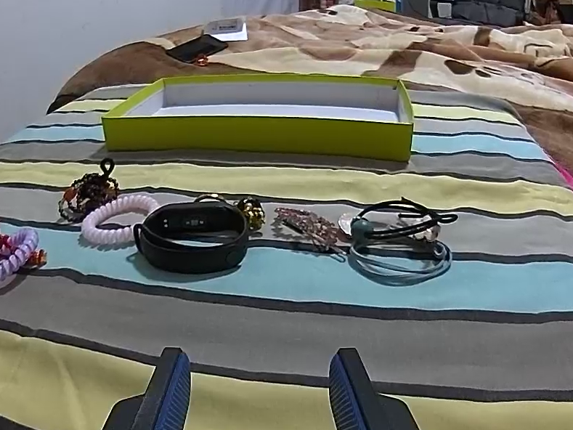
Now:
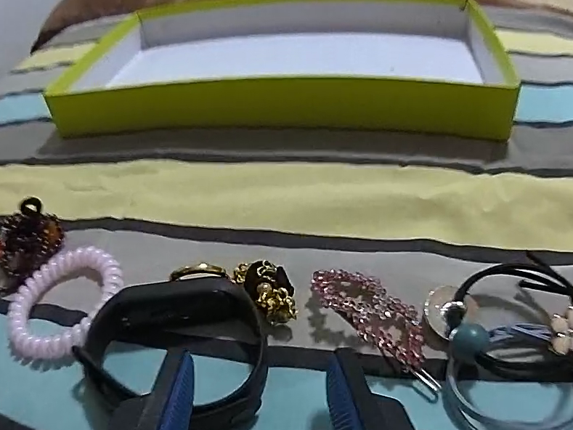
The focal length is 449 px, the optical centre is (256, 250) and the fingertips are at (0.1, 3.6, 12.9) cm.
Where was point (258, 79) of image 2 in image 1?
[249, 117]
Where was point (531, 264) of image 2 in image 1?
[404, 201]
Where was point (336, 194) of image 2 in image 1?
[291, 179]
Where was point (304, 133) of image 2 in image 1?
[275, 154]
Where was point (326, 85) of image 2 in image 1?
[290, 123]
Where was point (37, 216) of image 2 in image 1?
[103, 177]
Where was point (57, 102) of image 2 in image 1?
[110, 123]
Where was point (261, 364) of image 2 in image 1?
[243, 238]
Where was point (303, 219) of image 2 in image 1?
[271, 189]
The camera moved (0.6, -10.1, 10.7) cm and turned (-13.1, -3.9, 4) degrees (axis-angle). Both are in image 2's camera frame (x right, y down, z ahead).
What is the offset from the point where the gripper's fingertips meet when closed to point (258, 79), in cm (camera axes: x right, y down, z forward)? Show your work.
Match in image 1: (249, 117)
Lens distortion: small
Without the rotation = (249, 117) rotated by (13.1, 3.9, -4) degrees = (266, -5)
Disparity in y = -5 − 79 = -84 px
Pixels from centre = -5 − 250 = -255 px
Depth = (focal length × move down − pixels from centre × move ahead) ÷ disparity = (449 × (-10.1) − (-255) × 10.7) ÷ (-84) = (-4534.9 − (-2728.5)) ÷ (-84) = -1806.4 ÷ (-84) = 21.5 cm
Right of the camera ≈ 0.1 cm
Down from the camera ≈ -8.6 cm
Offset = (right, down, depth) − fingertips = (0.1, -8.6, 21.5) − (0.1, 3.6, 12.9) = (0.0, -12.2, 8.6) cm
Would the fingertips close on that exact spot? no
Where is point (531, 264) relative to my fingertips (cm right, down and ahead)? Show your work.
Match in image 1: (404, 201)
Lens distortion: noticeable, but triangulation still works here
Without the rotation = (404, 201) rotated by (13.1, 3.9, -4) degrees = (441, 77)
Disparity in y = 77 − 264 = -187 px
Pixels from centre = 77 − 250 = -173 px
Depth = (focal length × move down − pixels from centre × move ahead) ÷ disparity = (449 × (-10.1) − (-173) × 10.7) ÷ (-187) = (-4534.9 − (-1851.1)) ÷ (-187) = -2683.8 ÷ (-187) = 14.4 cm
Right of the camera ≈ 10.3 cm
Down from the camera ≈ 0.5 cm
Offset = (right, down, depth) − fingertips = (10.3, 0.5, 14.4) − (0.1, 3.6, 12.9) = (10.2, -3.1, 1.5) cm
Would the fingertips close on that exact spot? no
